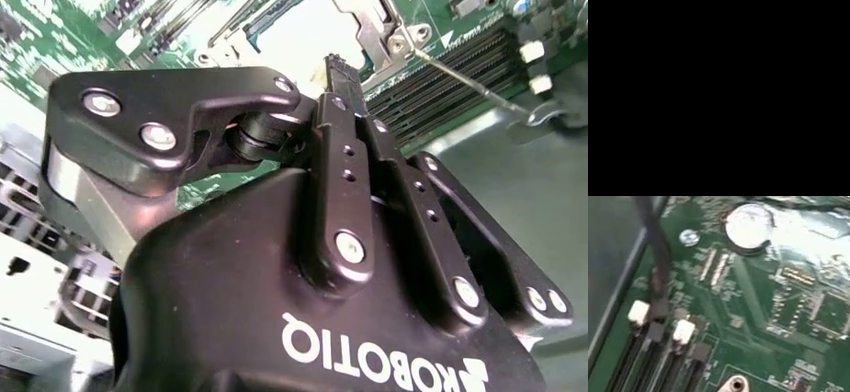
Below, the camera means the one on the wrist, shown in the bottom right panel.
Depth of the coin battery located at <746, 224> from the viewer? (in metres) Roughly 0.200m.
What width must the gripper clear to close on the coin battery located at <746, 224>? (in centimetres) I'd say 2.1cm.
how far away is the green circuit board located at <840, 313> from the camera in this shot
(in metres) Its depth is about 0.200m.
